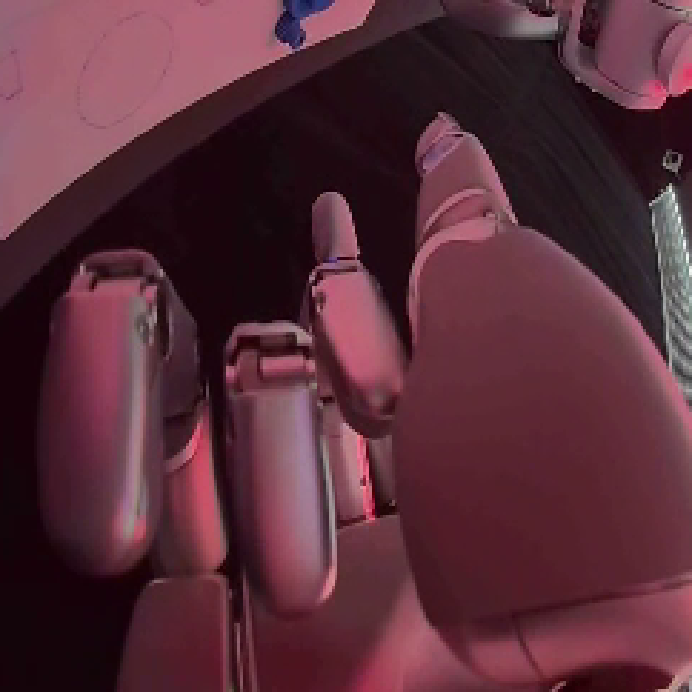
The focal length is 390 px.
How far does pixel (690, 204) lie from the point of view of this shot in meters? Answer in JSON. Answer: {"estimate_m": 1.72}
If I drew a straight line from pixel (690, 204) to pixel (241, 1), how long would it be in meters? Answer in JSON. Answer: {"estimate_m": 2.77}
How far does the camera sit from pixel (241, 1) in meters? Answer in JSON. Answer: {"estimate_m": 0.21}
